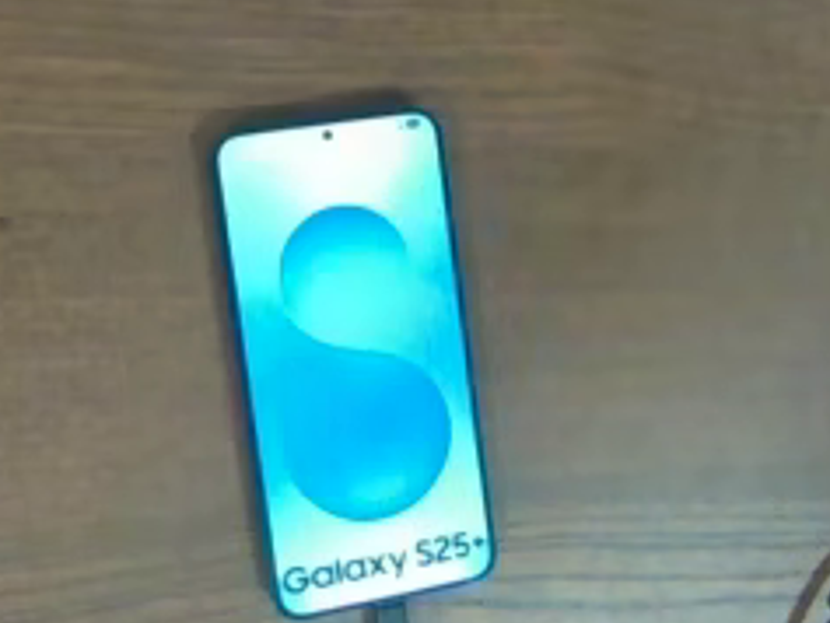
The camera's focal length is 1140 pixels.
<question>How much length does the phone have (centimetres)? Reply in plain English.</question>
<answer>Approximately 15.7 centimeters.</answer>
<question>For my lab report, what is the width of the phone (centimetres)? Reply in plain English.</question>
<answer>roughly 7.4 centimeters</answer>
